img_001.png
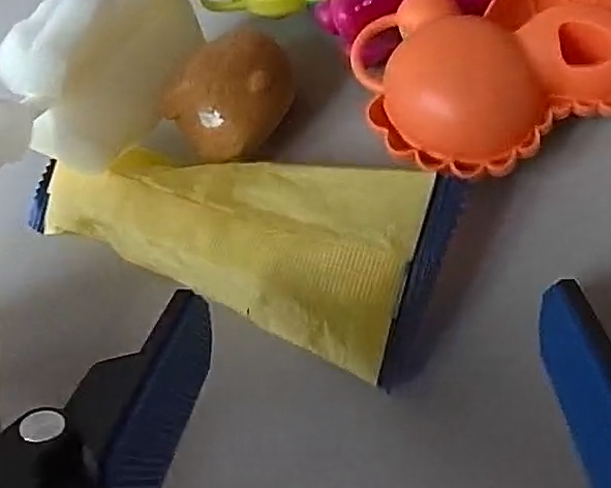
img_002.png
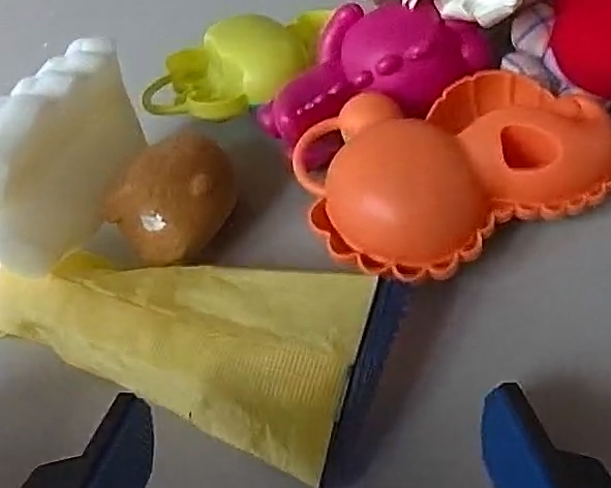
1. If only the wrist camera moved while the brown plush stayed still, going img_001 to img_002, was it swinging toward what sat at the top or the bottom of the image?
The top
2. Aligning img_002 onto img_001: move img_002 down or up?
Up
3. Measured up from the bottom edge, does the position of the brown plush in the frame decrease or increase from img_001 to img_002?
Decrease
